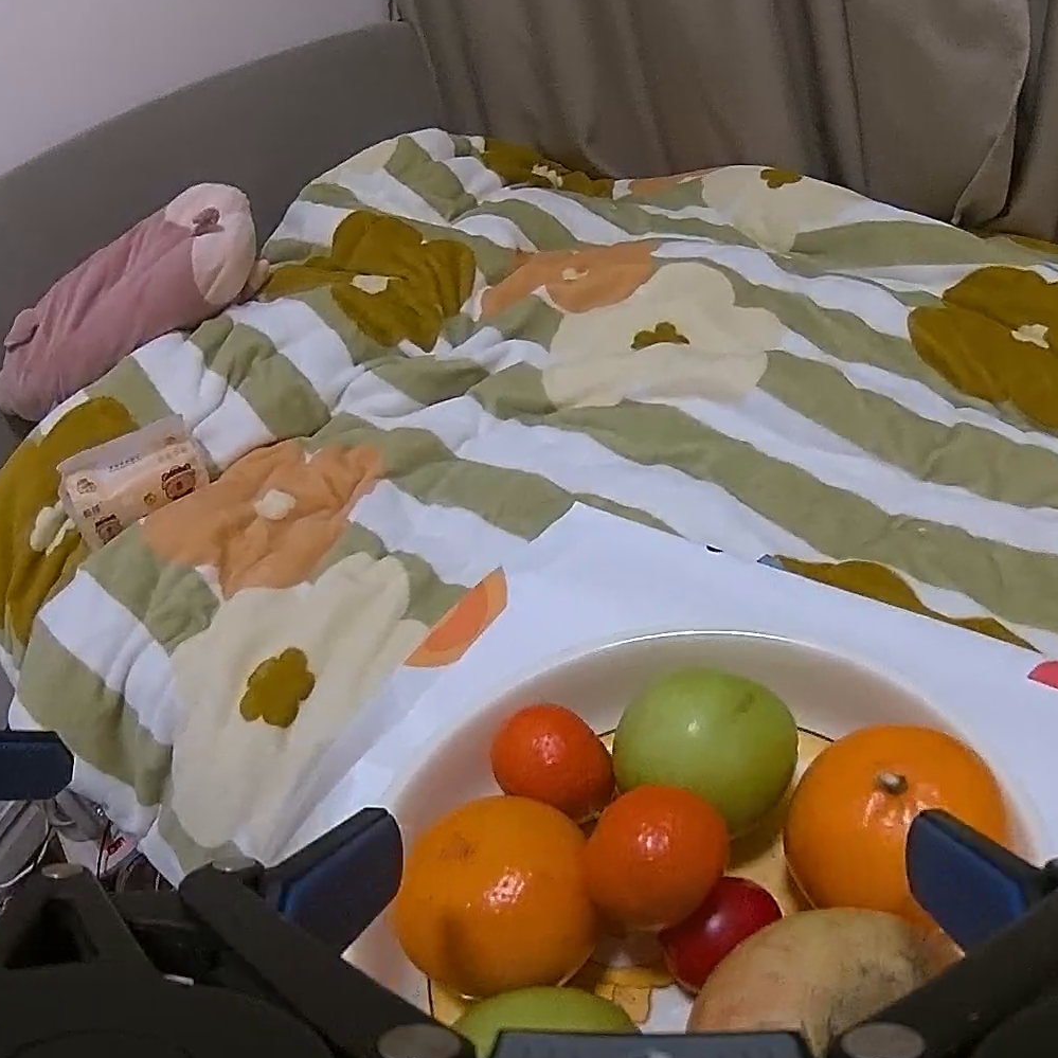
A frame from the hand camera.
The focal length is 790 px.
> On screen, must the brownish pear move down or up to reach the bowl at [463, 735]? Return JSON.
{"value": "up"}
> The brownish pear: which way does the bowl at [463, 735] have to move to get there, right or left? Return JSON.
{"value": "right"}
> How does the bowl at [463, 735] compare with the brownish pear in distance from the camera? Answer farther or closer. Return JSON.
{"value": "farther"}
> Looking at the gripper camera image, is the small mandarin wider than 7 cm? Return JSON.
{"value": false}
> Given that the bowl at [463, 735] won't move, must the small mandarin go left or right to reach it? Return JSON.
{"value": "left"}
